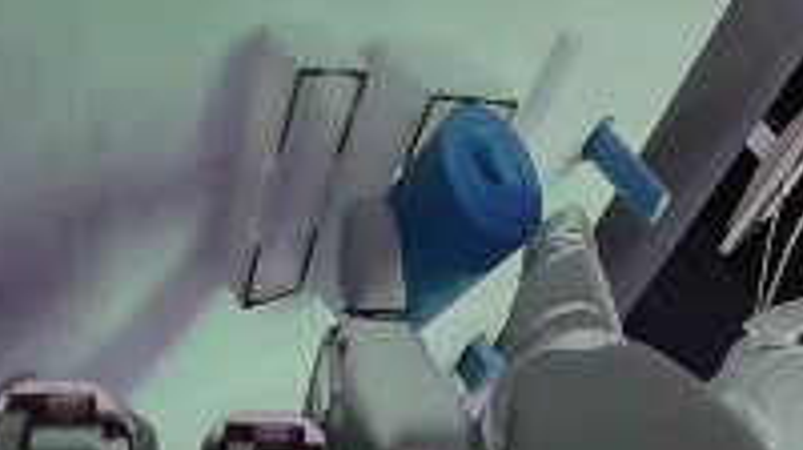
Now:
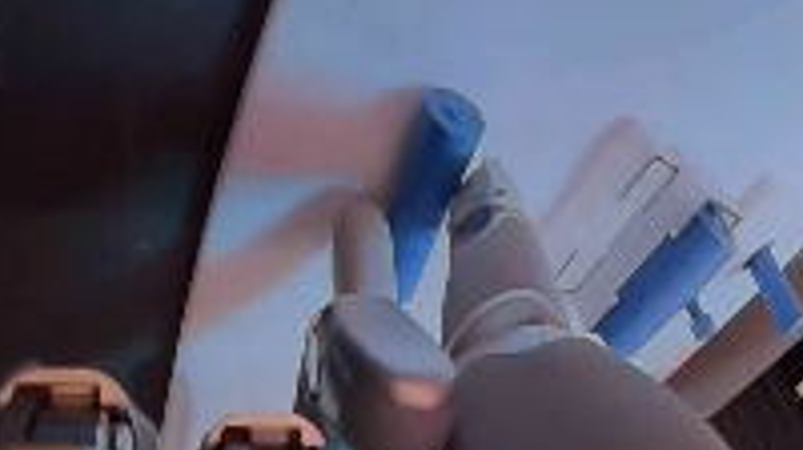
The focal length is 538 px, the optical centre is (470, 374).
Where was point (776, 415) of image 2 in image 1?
[707, 280]
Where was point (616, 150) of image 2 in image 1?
[263, 91]
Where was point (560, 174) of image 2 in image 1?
[190, 161]
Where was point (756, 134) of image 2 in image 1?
out of view
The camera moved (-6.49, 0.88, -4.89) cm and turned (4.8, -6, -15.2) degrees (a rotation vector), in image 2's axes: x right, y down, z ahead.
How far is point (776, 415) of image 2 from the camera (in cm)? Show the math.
Same point in image 1: (707, 280)
Lens distortion: too large to triangulate
Depth by eye ~ 198.9 cm
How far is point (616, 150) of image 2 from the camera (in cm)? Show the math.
Same point in image 1: (263, 91)
Lens distortion: too large to triangulate
Depth by eye ~ 15.8 cm
